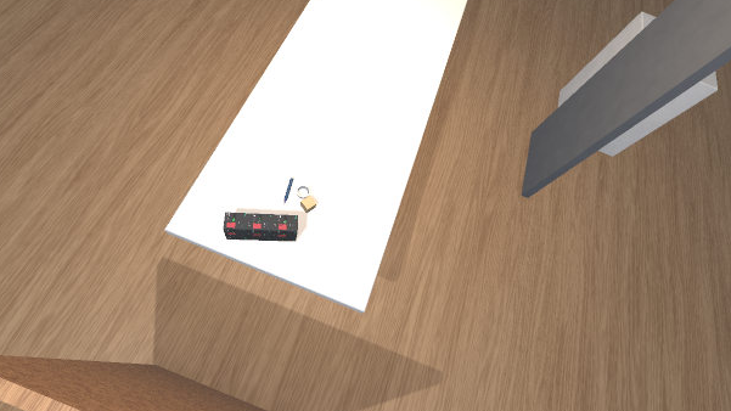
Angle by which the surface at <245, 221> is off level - 0 deg
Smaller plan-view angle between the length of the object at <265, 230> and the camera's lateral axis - 2 deg
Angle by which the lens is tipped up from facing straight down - 25 deg
